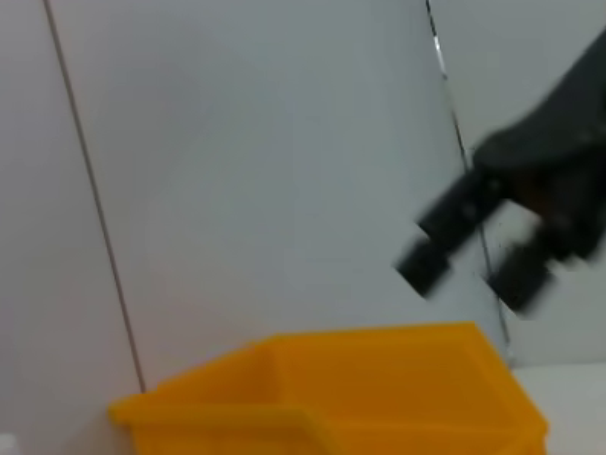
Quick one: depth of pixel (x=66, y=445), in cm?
That's 56.7 cm.

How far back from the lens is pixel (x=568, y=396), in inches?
Its depth is about 30.0 in.

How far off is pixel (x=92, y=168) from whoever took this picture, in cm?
Pixel (x=92, y=168) sits about 59.8 cm away.

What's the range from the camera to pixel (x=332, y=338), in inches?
About 24.5 in.

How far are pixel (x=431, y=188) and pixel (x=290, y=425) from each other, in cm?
Looks like 41.7 cm.

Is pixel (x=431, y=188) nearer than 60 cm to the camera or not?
no

